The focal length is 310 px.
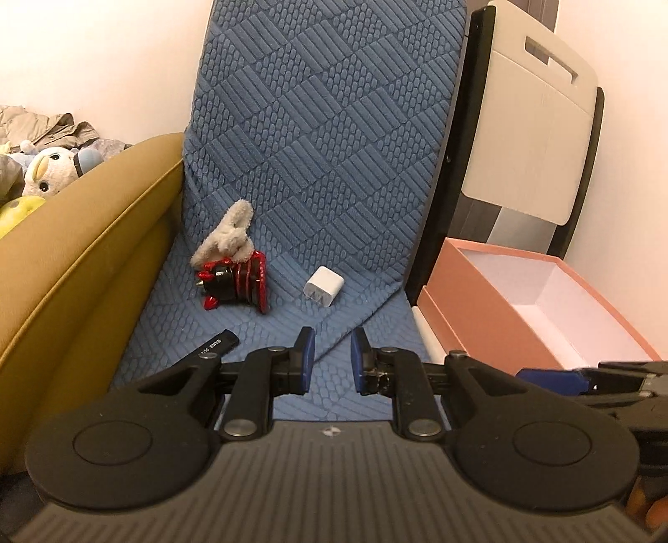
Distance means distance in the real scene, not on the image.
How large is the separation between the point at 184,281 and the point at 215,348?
0.12 m

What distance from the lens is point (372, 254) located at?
18.88 inches

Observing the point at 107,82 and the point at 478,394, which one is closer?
the point at 478,394

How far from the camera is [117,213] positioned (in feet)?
0.76

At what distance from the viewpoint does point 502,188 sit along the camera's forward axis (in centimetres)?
44.1

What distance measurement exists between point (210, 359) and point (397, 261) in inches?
16.74

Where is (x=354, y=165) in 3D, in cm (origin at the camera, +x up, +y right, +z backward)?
(14.3, 2.6, -41.9)

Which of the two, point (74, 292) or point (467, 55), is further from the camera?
point (467, 55)

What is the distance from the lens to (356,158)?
0.42m

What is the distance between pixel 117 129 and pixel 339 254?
0.74 metres

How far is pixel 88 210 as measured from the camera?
21.3 centimetres

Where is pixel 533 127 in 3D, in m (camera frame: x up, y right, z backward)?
(0.232, 0.327, -0.399)

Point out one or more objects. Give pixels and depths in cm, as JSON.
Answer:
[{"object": "black stick", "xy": [216, 345], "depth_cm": 32.2}, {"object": "white plug charger", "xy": [322, 288], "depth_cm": 43.3}, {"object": "open pink box", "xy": [493, 329], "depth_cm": 32.8}, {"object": "blue quilted seat cover", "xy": [326, 176], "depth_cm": 42.1}]

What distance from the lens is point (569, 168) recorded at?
1.473 ft

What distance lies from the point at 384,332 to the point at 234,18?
1.574 feet

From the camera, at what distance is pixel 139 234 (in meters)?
0.28

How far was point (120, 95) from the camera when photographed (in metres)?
0.60

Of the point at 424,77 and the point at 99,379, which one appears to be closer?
the point at 99,379
